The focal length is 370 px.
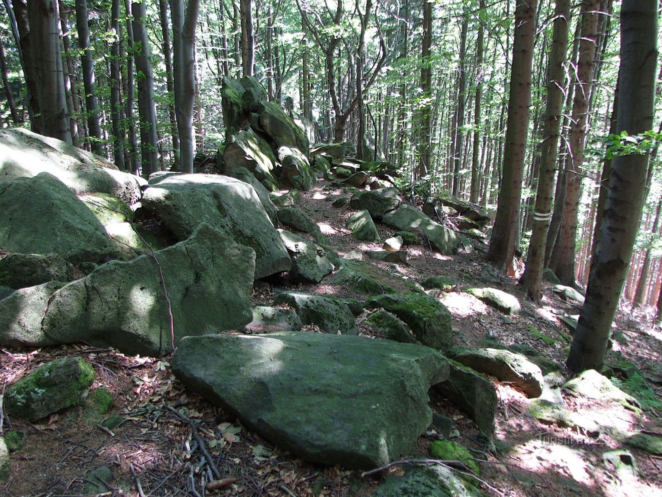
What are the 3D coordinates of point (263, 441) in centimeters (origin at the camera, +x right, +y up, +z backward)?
(-45, -129, -248)

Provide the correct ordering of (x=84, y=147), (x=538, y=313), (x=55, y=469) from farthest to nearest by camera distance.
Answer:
(x=84, y=147), (x=538, y=313), (x=55, y=469)

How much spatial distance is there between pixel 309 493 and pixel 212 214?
3724 mm

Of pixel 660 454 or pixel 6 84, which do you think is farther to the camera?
pixel 6 84

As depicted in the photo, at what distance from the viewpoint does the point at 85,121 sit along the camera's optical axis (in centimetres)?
1811

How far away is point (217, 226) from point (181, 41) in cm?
373

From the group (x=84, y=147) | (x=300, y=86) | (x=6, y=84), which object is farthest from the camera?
(x=300, y=86)

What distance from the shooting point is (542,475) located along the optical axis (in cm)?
324

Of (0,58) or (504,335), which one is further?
(0,58)

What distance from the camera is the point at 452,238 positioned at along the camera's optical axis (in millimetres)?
10992

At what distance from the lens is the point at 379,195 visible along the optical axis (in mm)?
11367

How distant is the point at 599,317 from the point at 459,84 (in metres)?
17.7

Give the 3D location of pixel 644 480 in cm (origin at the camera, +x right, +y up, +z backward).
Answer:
(290, -214, -345)

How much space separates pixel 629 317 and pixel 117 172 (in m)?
15.7

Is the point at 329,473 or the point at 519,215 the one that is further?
the point at 519,215

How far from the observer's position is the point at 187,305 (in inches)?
134

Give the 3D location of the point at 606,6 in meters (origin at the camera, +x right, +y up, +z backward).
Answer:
(8.10, 7.11, -10.95)

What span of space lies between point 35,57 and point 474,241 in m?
11.6

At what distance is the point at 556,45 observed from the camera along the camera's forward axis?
25.4ft

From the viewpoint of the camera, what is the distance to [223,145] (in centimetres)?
1134

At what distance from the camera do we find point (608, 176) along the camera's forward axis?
8.96m

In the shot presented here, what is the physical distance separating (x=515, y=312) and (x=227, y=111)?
36.2 ft

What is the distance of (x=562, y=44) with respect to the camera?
7.69 m
